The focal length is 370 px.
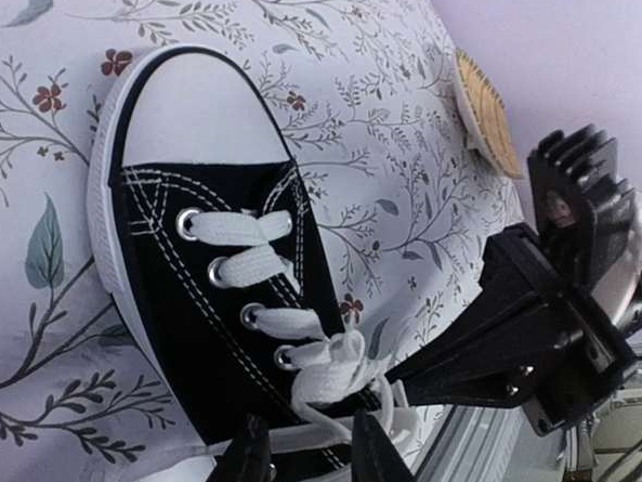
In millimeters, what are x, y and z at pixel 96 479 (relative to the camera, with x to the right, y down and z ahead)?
(-75, 81, 91)

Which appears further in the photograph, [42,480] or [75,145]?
[75,145]

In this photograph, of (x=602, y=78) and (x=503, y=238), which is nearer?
(x=503, y=238)

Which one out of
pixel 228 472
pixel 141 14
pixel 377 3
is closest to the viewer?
pixel 228 472

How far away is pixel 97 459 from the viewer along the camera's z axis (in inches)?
3.70

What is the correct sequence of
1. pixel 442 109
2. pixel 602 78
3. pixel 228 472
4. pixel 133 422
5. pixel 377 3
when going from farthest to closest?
pixel 602 78
pixel 442 109
pixel 377 3
pixel 133 422
pixel 228 472

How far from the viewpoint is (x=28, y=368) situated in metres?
0.087

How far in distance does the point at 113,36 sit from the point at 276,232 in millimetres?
116

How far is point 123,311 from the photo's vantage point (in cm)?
10.1

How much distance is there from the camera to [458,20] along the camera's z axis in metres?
0.513

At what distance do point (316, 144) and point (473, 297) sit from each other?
0.711ft

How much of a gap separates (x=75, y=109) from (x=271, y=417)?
0.133m

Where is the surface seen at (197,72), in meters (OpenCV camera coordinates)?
(-0.041, -0.057, 0.111)

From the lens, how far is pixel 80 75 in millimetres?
116

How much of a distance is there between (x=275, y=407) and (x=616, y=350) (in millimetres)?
141

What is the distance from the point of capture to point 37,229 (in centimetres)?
9.8

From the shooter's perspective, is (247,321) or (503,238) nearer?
(247,321)

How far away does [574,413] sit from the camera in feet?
0.438

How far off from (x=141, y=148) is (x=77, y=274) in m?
0.049

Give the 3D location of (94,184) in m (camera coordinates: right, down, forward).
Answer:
(-0.070, -0.017, 0.098)

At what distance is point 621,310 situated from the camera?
4.80 inches

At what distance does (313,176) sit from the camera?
7.92 inches

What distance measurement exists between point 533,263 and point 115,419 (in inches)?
7.33
